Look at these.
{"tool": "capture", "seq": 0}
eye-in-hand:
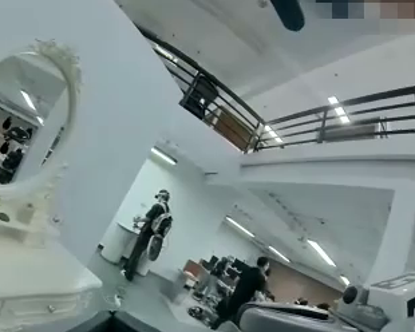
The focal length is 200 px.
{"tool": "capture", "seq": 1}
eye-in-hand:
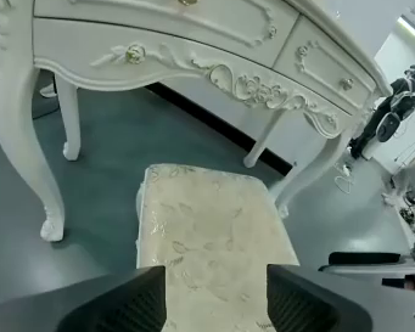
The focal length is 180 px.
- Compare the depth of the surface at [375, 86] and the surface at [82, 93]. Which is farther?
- The surface at [82, 93]
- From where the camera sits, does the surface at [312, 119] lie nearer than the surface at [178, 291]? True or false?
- False
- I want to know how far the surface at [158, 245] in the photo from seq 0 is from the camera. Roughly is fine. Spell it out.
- Two hundred ninety-eight centimetres
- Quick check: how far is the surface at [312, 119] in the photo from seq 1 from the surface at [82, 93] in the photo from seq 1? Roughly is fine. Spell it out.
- One hundred thirty-two centimetres
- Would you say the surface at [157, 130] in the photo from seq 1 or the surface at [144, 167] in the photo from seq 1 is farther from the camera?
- The surface at [157, 130] in the photo from seq 1
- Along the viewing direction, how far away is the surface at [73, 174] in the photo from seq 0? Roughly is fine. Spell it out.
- Eighty-seven centimetres
